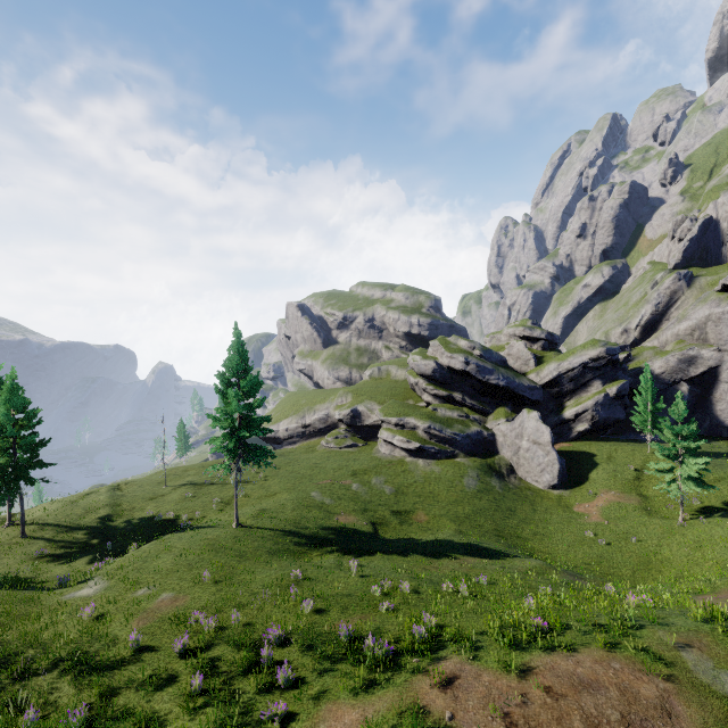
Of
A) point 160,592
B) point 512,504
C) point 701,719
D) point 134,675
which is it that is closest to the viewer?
point 701,719

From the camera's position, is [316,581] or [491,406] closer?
[316,581]

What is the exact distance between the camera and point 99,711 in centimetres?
1205

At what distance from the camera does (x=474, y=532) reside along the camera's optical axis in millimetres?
31891

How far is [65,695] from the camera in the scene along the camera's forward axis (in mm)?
13062

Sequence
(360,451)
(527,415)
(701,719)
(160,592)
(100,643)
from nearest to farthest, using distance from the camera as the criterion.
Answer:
1. (701,719)
2. (100,643)
3. (160,592)
4. (527,415)
5. (360,451)

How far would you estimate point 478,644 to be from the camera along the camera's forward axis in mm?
13883

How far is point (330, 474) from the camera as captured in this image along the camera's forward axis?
41.3 m

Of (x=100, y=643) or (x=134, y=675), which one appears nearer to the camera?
(x=134, y=675)

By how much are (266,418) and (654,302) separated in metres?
67.6

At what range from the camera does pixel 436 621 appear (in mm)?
16469

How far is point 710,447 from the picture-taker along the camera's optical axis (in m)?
44.3

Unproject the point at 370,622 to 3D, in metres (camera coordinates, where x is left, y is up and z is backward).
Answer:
(-0.28, -11.63, -16.36)

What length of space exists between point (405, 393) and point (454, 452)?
14.8 meters

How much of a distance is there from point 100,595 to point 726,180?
109m

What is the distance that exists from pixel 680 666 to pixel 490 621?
21.6 feet

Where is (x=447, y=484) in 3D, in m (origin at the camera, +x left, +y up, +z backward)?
(-9.17, -13.16, -39.91)

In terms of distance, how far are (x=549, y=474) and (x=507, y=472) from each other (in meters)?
4.76

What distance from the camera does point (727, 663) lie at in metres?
11.7

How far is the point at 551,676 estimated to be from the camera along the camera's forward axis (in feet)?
37.8

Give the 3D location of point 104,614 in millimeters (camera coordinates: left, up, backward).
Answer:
(12284, -11854, -17203)

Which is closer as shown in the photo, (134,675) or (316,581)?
(134,675)

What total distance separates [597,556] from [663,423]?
12738 millimetres
